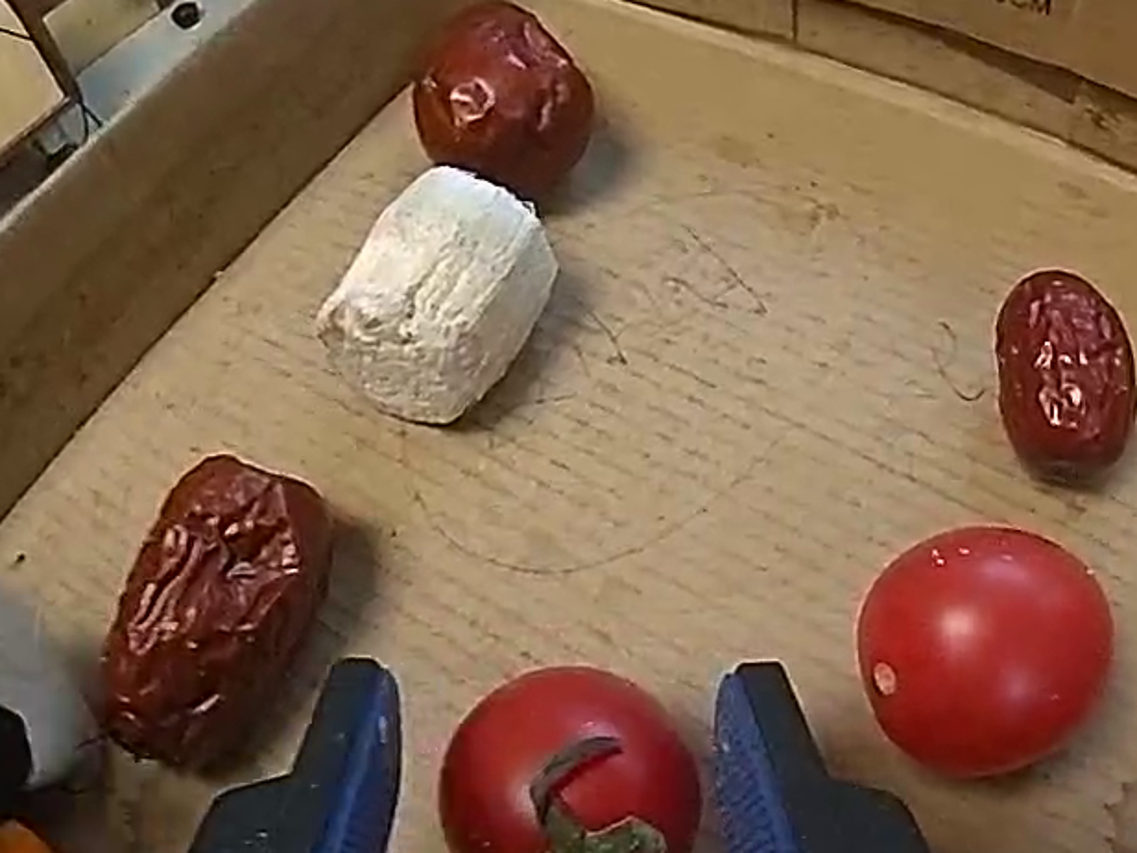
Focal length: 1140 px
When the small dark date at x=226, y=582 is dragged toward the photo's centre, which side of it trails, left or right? left
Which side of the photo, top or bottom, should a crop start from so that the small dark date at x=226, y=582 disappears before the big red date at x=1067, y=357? bottom
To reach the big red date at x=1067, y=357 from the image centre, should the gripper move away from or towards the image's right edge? towards
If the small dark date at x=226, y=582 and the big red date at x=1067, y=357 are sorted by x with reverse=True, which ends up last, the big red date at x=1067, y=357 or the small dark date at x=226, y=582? the small dark date
